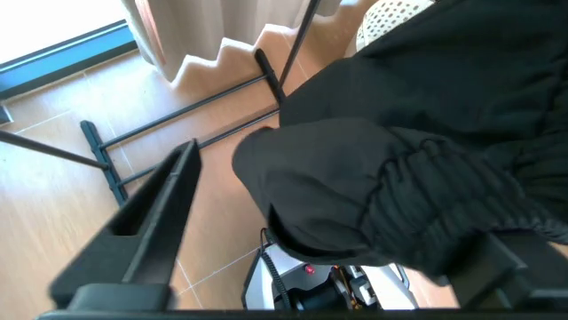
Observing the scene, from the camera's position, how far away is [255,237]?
3.767 ft

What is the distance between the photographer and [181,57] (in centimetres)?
111.6

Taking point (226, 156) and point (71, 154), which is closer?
point (71, 154)

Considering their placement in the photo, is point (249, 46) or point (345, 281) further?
point (249, 46)

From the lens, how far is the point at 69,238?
3.398 ft

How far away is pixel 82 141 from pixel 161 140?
282mm

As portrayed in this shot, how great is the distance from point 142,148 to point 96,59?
1.284 ft

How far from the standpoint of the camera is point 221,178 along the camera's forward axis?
3.791 feet

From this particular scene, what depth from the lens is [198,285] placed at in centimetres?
108.4

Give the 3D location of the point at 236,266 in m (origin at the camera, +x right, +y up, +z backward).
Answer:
(-0.178, -0.411, -1.119)

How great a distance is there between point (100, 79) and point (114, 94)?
0.083m

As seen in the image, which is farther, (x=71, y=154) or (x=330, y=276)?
(x=330, y=276)

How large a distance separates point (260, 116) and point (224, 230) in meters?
0.482

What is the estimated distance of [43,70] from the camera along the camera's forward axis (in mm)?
1054

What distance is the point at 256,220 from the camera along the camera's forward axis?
1159mm

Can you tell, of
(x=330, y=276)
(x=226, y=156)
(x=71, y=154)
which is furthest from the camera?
(x=226, y=156)

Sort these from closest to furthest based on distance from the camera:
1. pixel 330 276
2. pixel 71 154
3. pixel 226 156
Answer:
pixel 71 154, pixel 330 276, pixel 226 156

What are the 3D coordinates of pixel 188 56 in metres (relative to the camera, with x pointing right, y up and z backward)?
(-0.391, 0.433, -1.200)

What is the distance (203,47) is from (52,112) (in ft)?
2.041

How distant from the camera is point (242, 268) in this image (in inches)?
44.18

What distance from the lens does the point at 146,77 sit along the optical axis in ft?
3.801

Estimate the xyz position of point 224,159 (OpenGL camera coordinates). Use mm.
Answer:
(-231, 3, -1164)

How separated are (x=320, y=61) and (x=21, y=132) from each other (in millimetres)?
1206
